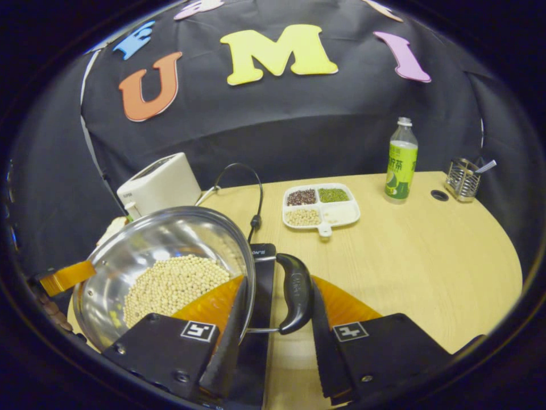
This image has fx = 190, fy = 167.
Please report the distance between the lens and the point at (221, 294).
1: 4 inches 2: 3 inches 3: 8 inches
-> 1
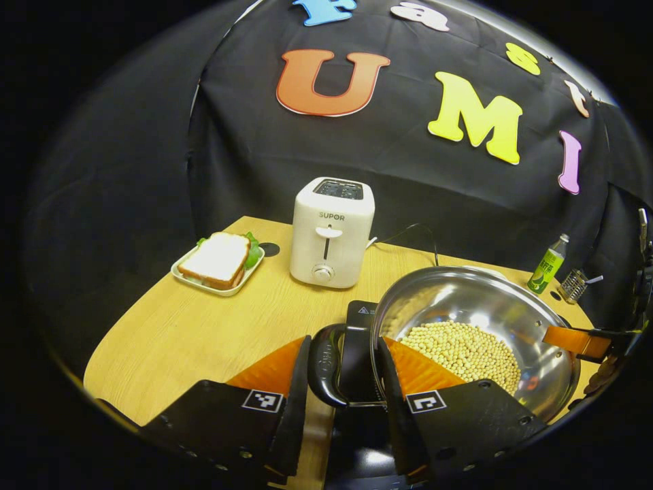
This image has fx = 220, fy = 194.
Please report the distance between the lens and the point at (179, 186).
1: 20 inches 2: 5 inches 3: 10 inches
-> 1
